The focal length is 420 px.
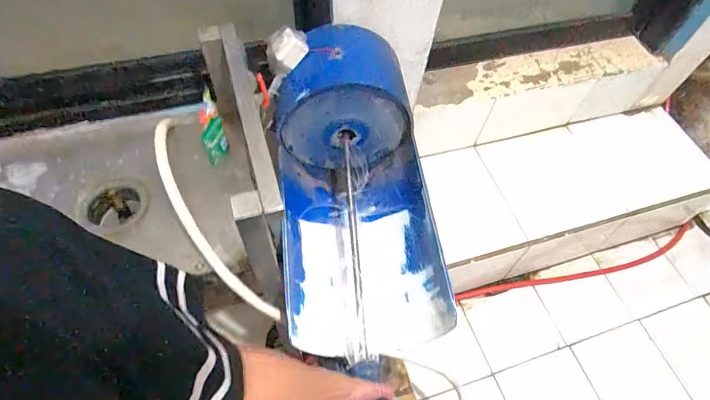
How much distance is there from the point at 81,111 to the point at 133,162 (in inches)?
6.77

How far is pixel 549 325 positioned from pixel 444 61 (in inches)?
39.06

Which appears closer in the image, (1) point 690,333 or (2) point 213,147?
(2) point 213,147

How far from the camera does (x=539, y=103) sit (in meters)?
1.413

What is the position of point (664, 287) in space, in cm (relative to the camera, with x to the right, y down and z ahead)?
(118.4, 33.4, 159.5)

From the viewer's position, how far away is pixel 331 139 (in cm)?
93.8

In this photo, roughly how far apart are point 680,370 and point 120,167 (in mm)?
1833

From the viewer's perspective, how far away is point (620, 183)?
1713 millimetres

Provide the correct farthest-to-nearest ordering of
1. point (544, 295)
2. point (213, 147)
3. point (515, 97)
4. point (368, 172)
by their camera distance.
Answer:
point (544, 295) → point (515, 97) → point (368, 172) → point (213, 147)

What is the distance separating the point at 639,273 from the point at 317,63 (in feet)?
4.986

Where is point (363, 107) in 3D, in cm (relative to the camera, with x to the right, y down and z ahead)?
(1.7, -19.0, 86.5)

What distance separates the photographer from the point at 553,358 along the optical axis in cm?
143.4

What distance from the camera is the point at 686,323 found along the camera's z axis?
1.511 m

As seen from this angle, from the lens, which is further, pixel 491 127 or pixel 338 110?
pixel 491 127

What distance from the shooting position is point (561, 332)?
1474 mm

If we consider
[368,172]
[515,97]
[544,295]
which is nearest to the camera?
[368,172]

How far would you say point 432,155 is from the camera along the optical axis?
59.09 inches

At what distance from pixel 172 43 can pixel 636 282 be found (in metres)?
1.755

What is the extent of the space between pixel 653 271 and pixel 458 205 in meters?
0.806

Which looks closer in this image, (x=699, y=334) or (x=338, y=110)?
(x=338, y=110)

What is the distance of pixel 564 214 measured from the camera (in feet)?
5.548

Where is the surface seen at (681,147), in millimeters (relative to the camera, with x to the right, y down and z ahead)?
(1275, -206, 1631)

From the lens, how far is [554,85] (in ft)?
4.499
